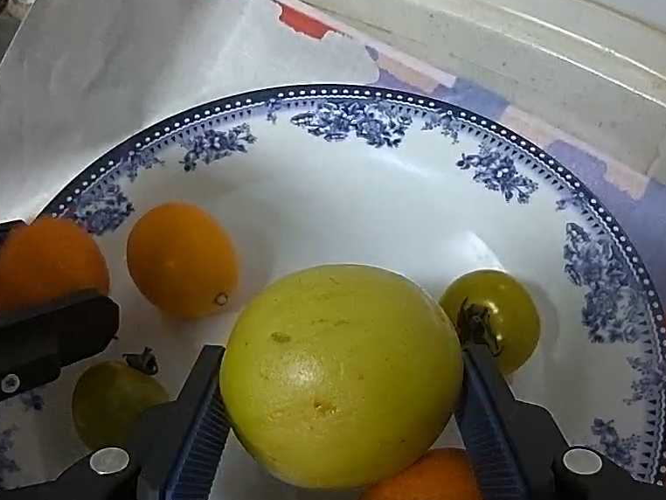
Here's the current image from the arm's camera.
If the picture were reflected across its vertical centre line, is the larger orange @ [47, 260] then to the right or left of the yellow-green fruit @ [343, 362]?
right
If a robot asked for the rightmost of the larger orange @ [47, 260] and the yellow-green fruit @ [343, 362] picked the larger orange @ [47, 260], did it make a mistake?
yes
